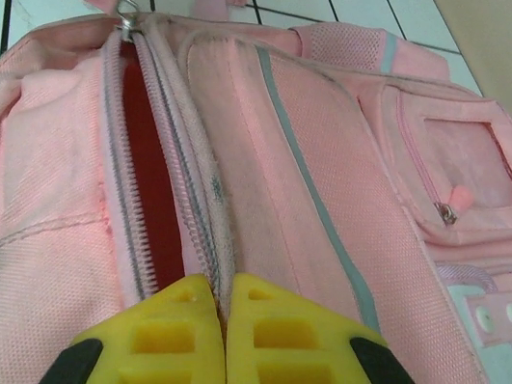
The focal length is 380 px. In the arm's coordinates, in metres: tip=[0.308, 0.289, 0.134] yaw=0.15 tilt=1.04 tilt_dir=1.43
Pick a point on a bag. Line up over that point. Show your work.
Bag: pixel (113, 162)
Going straight down, the gripper lands at: (115, 335)
Gap right in the image: about -0.029 m
Gap up in the image: about 0.036 m
Image right, in the arm's axes = (cos(yaw), sin(yaw)) = (cos(0.15), sin(0.15)) = (0.989, 0.149)
Image up, in the arm's axes = (-sin(yaw), cos(yaw)) = (-0.149, 0.989)
Move = gap right * image right + gap up * image up = -0.029 * (0.989, 0.149) + 0.036 * (-0.149, 0.989) = (-0.034, 0.031) m
Target = tip + move = (0.308, 0.289) + (-0.034, 0.031) = (0.274, 0.320) m
Distance to move = sqrt((-0.034)^2 + 0.031^2) = 0.046 m
Lined up to begin with (within 0.02 m)? 0.046 >= 0.02, so no
